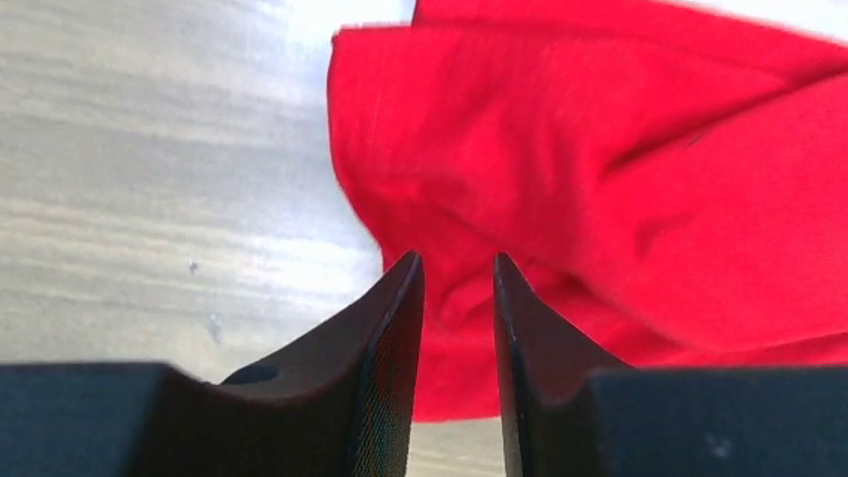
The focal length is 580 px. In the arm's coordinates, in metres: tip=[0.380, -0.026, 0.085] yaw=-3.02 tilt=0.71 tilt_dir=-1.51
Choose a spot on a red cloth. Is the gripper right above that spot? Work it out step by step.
Red cloth: pixel (718, 189)
Going straight down, the gripper lands at: (453, 218)
Gap right in the picture: about 0.093 m
Gap up in the picture: about 0.010 m
Picture right, in the arm's axes = (cos(yaw), sin(yaw)) = (cos(-3.02), sin(-3.02)) = (-0.993, -0.121)
Picture up, in the arm's axes = (-sin(yaw), cos(yaw)) = (0.121, -0.993)
Move = gap right * picture right + gap up * picture up = 0.093 * (-0.993, -0.121) + 0.010 * (0.121, -0.993) = (-0.091, -0.021) m
New position = tip + move = (0.380, -0.026) + (-0.091, -0.021) = (0.289, -0.047) m
Distance to move = sqrt((-0.091)^2 + (-0.021)^2) = 0.093 m
Lined up (within 0.02 m)? 0.093 >= 0.02, so no
